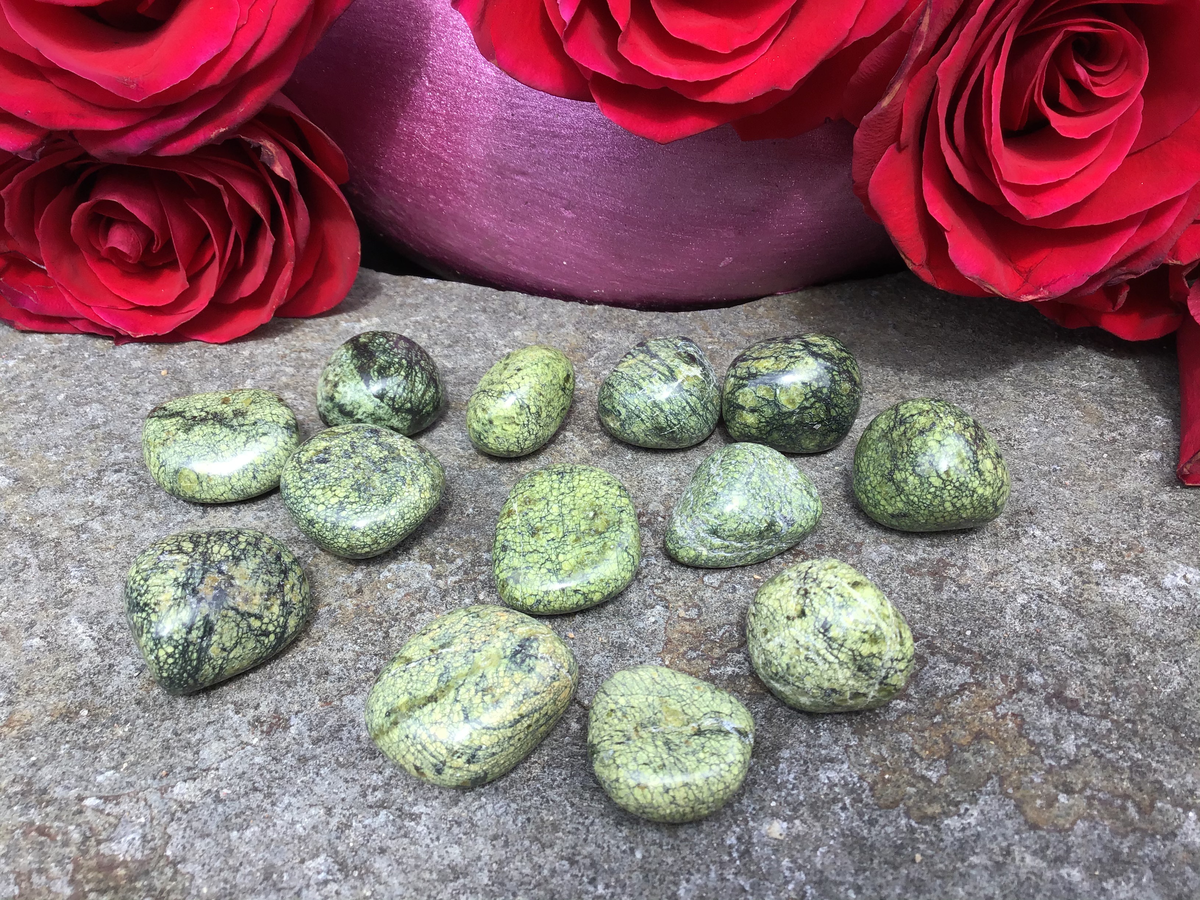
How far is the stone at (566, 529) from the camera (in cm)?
18.7
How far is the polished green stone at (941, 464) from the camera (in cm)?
18.8
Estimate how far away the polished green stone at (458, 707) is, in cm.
15.0
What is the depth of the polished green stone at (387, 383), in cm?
21.1
